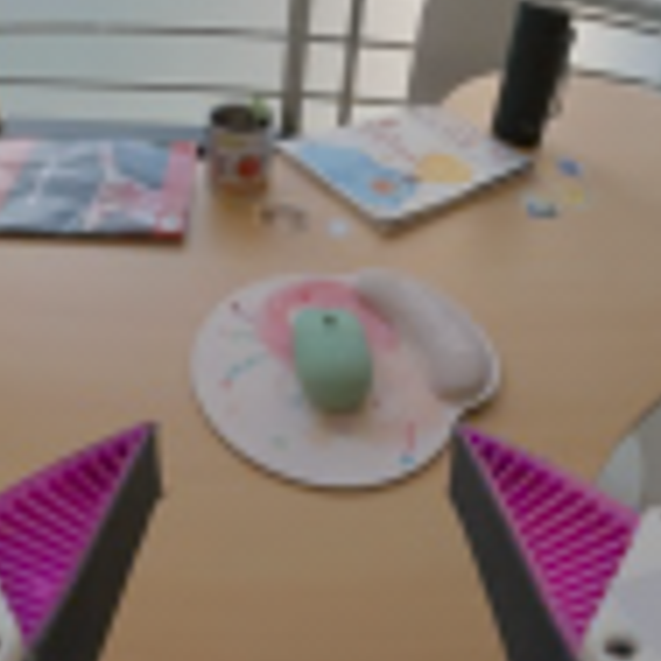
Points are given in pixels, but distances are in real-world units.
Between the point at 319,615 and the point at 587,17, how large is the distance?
7.217 feet

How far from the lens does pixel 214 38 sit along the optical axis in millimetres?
1841

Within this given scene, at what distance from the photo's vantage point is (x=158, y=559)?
366 mm

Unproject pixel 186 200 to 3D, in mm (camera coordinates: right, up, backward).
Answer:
(-155, 137, -638)

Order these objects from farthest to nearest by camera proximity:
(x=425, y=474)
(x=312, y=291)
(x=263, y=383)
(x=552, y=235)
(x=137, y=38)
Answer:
(x=137, y=38) → (x=552, y=235) → (x=312, y=291) → (x=263, y=383) → (x=425, y=474)

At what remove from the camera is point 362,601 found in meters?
0.363

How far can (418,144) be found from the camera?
30.78 inches

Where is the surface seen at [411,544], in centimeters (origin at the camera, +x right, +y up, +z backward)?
(5.4, -14.6, -39.6)

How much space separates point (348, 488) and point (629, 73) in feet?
7.533

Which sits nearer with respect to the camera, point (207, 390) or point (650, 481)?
point (207, 390)

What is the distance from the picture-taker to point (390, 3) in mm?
1797

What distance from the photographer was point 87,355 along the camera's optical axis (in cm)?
47.7

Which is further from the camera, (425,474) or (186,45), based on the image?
(186,45)

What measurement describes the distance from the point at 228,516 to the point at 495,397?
9.30 inches

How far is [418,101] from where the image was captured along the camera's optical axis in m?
1.491

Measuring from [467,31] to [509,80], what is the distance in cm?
75.6

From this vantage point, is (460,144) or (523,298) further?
(460,144)

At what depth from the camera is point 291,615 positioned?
1.153 feet

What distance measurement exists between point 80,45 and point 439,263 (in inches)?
70.46

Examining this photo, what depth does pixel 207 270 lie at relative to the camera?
1.878 ft

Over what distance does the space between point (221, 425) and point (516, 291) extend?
1.061ft

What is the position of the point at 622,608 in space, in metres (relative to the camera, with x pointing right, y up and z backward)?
(0.046, -0.046, -0.082)

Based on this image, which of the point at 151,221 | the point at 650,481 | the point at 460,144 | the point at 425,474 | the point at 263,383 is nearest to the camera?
the point at 425,474
